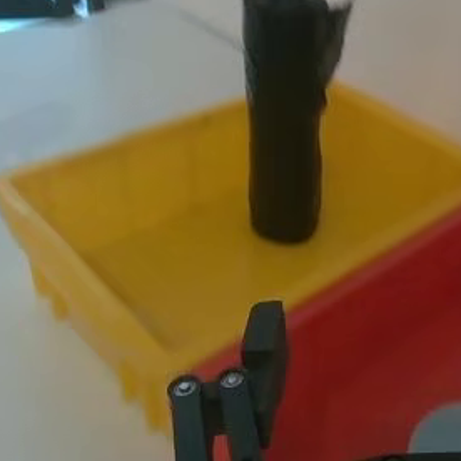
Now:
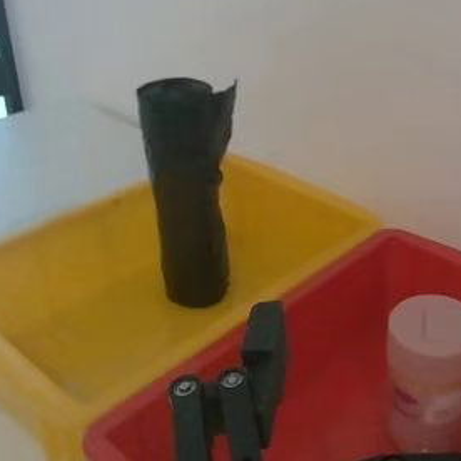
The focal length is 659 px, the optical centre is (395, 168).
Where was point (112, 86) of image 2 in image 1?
out of view
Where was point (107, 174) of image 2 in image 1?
[194, 89]
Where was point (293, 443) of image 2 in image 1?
[385, 413]
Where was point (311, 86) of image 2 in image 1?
[426, 13]
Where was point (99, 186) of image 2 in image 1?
[185, 101]
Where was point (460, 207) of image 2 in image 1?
out of view
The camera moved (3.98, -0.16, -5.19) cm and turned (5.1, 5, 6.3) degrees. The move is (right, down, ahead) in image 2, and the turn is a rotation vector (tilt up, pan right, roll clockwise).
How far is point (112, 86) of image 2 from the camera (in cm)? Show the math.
In image 1: out of view, so can't triangulate
Estimated depth ~ 73.5 cm
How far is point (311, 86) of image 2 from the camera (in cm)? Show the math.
In image 1: (426, 13)
Lens distortion: small
Without the rotation = (426, 13) rotated by (-5.1, -5, -6.3) degrees = (355, 74)
Parallax in x = 355 - 311 = 44 px
Pixels from centre = 355 - 395 = -40 px
Depth = (focal length * move right - pixels from centre * move ahead) / parallax = (659 * 3.98 - (-40) * (-5.19)) / 44 = (2622.82 - 207.6) / 44 = 2415.22 / 44 = 54.9 cm
